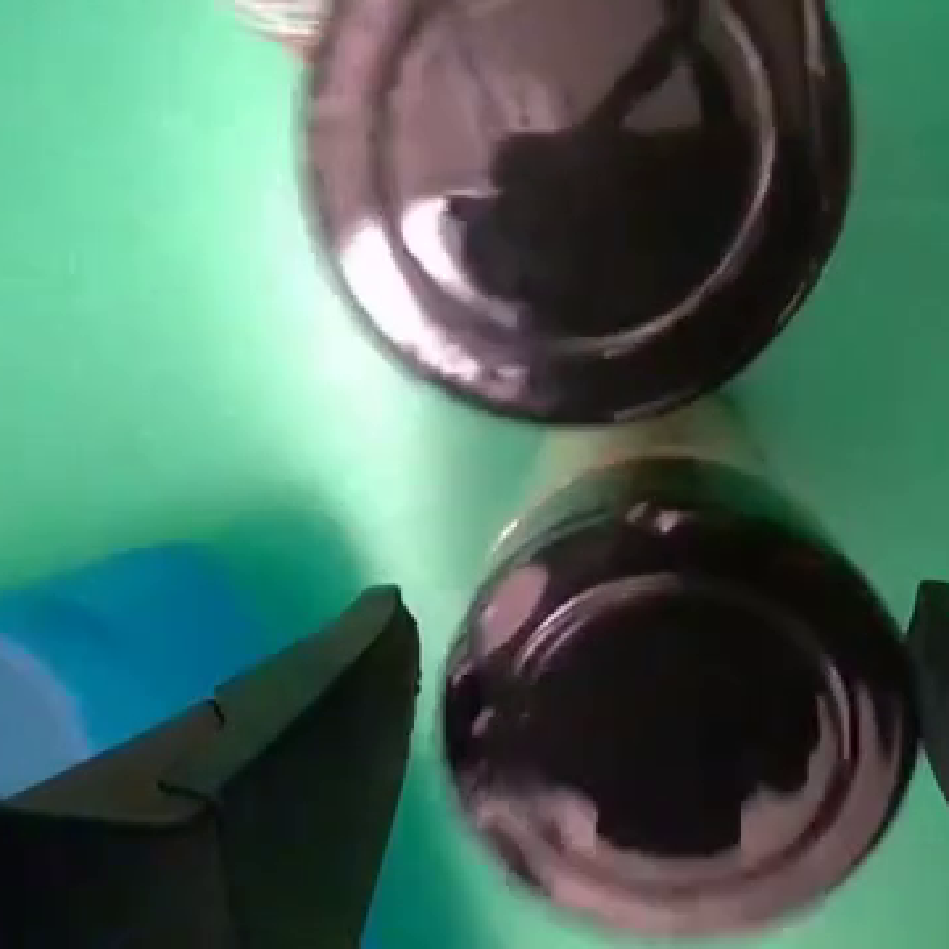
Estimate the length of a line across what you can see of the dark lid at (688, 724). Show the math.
Physical size ~ 4.7 cm
Edge pixels: (447, 685), (910, 760)
Size in the image = sqrt((910 - 447)**2 + (760 - 685)**2) = 469 px
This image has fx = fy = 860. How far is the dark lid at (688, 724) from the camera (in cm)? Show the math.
Distance = focal length * physical size / size in the image = 860 * 4.7 / 469 = 8.6 cm
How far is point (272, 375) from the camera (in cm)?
17.6
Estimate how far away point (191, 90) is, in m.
0.164
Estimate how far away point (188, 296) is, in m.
0.173
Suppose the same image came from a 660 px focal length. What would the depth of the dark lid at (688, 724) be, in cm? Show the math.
Distance = focal length * physical size / size in the image = 660 * 4.7 / 469 = 6.6 cm
